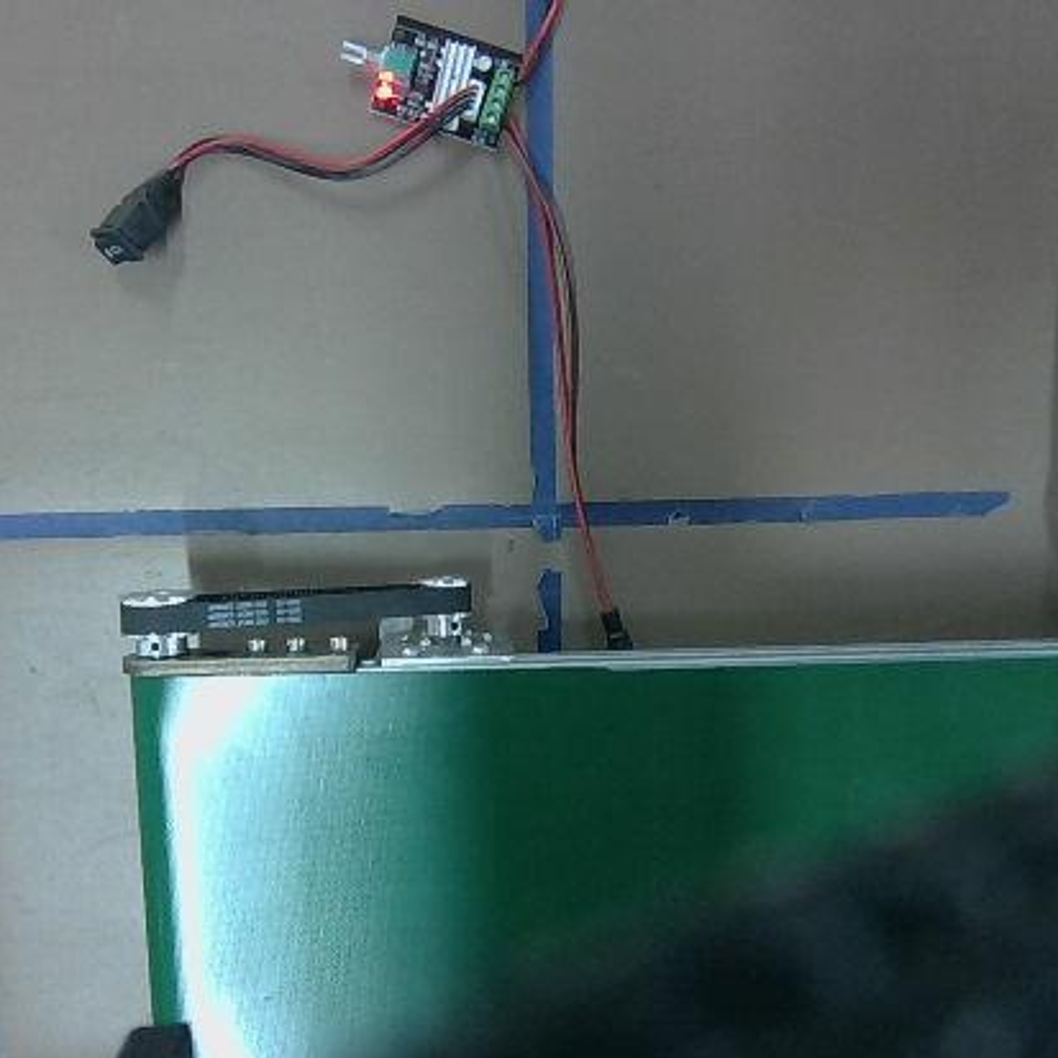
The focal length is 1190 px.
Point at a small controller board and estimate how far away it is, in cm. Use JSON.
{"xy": [429, 62], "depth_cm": 44.3}
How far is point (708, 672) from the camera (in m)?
0.411
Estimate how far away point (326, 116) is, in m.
0.453
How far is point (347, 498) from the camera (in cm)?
47.5
